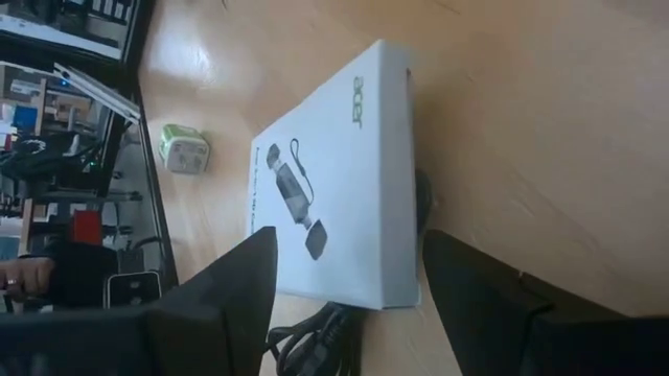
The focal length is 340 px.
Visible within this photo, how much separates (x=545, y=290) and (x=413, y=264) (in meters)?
0.03

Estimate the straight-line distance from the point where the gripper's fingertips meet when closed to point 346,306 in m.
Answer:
0.05

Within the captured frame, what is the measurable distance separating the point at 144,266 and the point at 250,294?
1.086 feet

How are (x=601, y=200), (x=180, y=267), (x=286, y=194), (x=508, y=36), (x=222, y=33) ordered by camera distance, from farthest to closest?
(x=180, y=267), (x=222, y=33), (x=286, y=194), (x=508, y=36), (x=601, y=200)

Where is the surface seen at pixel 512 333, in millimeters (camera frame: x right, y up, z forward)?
(36, -29, 68)

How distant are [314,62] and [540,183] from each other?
13.3 cm

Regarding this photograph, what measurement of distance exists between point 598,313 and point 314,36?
7.01 inches

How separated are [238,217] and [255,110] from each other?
0.249ft

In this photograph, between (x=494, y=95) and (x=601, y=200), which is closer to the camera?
(x=601, y=200)

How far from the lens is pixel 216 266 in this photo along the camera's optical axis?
0.232 feet

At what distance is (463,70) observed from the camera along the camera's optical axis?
0.389 feet

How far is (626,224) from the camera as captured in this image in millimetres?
82

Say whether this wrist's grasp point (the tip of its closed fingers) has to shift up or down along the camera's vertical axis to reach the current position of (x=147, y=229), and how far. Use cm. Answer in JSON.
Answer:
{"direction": "down", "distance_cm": 3.3}

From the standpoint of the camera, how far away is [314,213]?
12.4 centimetres

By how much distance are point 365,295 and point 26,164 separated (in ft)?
2.44

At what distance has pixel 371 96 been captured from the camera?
0.350 feet

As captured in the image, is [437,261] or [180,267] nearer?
[437,261]

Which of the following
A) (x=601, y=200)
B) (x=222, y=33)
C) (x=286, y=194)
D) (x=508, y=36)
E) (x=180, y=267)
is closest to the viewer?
(x=601, y=200)

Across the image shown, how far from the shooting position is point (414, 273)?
3.76 inches

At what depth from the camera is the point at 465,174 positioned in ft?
0.38

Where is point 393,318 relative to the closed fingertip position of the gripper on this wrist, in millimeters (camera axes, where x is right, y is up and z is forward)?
(12, -32, 22)

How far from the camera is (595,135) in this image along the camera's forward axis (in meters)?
0.09

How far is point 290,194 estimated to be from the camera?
144mm

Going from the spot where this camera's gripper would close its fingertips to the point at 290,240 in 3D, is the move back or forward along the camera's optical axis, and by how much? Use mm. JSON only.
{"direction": "forward", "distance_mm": 28}

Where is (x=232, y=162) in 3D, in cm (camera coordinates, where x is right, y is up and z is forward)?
(-7.6, 1.9, 25.6)

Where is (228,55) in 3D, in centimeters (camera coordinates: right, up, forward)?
(-8.8, 11.0, 28.3)

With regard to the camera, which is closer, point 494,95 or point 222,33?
point 494,95
